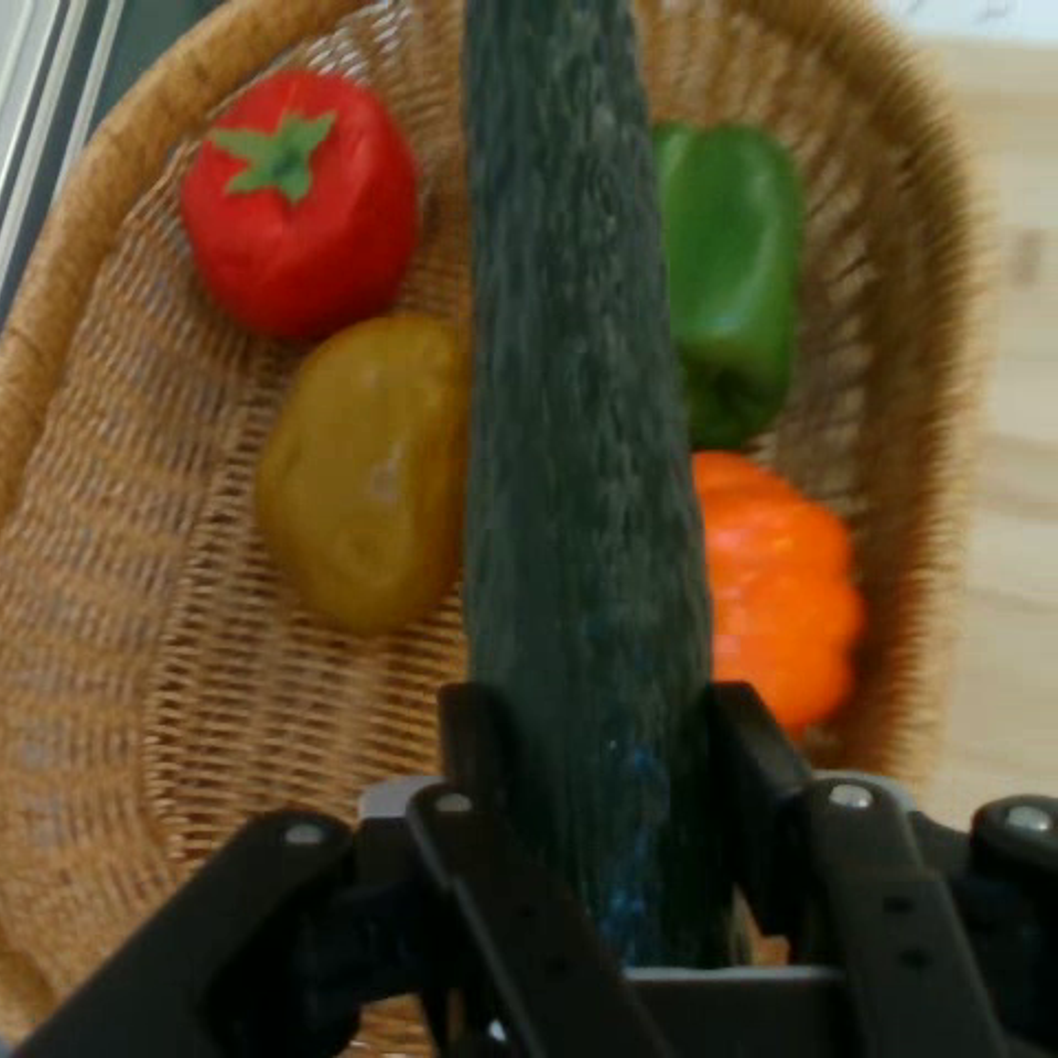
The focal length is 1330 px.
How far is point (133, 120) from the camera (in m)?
0.418
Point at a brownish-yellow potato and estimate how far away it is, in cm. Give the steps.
Pixel: (364, 472)
Opposite edges: (351, 630), (370, 320)
Apparent size = √((370 - 351)² + (630 - 320)²) = 311 px
Actual size ≈ 8.8 cm
Depth = focal length × actual size / apparent size = 1330 × 8.8 / 311 = 37.6 cm
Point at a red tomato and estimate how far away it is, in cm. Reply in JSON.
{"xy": [303, 199], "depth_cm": 39.8}
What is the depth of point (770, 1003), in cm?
10.8
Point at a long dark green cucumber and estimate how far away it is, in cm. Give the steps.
Pixel: (574, 441)
Opposite edges: (468, 491), (690, 476)
Apparent size = √((690 - 468)² + (491 - 476)²) = 223 px
Actual size ≈ 3.1 cm
Depth = focal length × actual size / apparent size = 1330 × 3.1 / 223 = 18.5 cm
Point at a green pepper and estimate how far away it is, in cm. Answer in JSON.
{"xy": [728, 245], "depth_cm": 35.1}
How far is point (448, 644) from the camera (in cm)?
39.5
